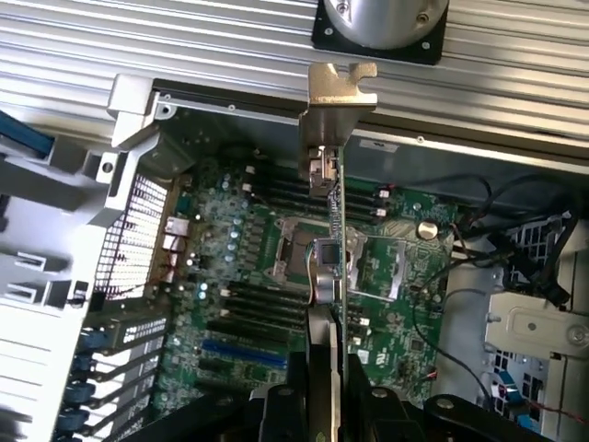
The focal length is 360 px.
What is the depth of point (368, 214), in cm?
39.5
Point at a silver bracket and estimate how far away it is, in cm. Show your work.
Position in the image: (526, 326)
Opposite edges: (533, 357), (545, 300)
Size in pixels = √((545 − 533)² + (357 − 300)²) = 58 px
True size ≈ 4.8 cm
Depth = focal length × true size / size in pixels = 360 × 4.8 / 58 = 29.8 cm
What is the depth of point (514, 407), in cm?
27.0
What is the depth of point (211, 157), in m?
0.419
